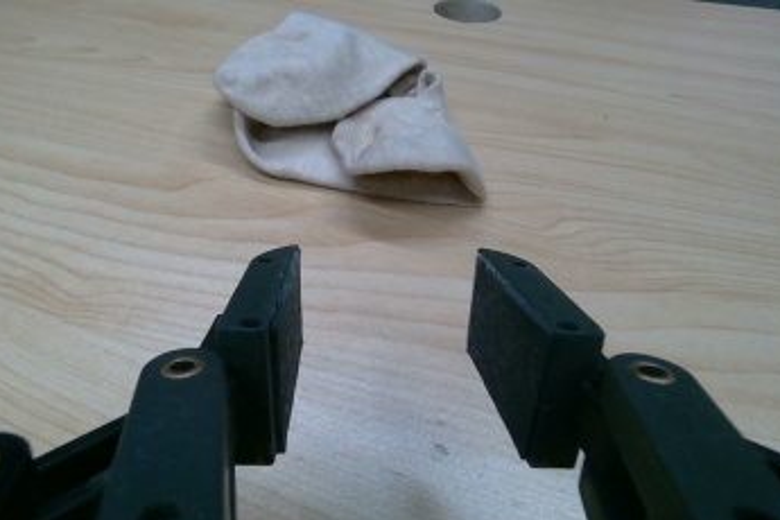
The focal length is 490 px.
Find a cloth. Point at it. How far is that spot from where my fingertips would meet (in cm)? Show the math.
Where the fingertips would meet: pixel (386, 299), depth ≈ 11.2 cm
Cloth: pixel (335, 98), depth ≈ 21.4 cm
Forward = object depth − fingertip depth = 21.4 − 11.2 = 10.2 cm
Right of the fingertips ≈ -1.4 cm
Down from the fingertips ≈ -8.2 cm
Straight-line distance = √(forward² + right² + down²) = √(10.2² + (-1.4)² + (-8.2)²) = 13.2 cm
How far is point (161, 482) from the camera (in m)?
0.050
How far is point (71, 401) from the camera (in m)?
0.142
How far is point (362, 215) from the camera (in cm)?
19.9
